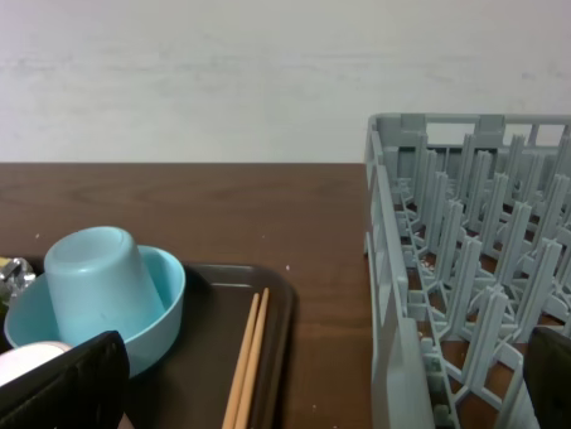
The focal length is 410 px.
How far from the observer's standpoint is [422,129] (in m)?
0.493

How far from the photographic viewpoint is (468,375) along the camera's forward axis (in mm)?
254

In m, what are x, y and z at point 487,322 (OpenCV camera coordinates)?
(0.117, 0.063, 0.228)

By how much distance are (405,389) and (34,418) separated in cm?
13.3

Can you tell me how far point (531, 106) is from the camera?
0.546m

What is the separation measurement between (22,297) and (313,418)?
0.223 metres

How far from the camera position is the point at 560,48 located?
0.507 meters

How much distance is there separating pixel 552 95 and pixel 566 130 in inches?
4.01

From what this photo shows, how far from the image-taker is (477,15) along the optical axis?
50.0 cm

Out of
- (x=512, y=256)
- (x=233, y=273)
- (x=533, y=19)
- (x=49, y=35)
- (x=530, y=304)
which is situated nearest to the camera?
(x=530, y=304)

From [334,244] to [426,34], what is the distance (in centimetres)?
30.8

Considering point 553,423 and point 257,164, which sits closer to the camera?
point 553,423

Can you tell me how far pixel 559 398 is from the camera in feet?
0.258

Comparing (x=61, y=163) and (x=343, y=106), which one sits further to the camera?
(x=61, y=163)

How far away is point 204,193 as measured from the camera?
1.805ft

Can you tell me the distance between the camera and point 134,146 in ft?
2.114

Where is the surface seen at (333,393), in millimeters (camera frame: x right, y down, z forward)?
(33, 123, 279)

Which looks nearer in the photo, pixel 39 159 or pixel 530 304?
pixel 530 304

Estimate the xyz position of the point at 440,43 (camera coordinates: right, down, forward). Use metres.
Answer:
(0.204, -0.225, 0.521)

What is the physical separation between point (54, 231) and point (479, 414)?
18.20 inches

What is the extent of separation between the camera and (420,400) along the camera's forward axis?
0.146m

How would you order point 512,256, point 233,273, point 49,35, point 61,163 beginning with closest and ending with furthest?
point 512,256 < point 233,273 < point 49,35 < point 61,163

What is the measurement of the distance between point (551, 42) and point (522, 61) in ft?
0.131
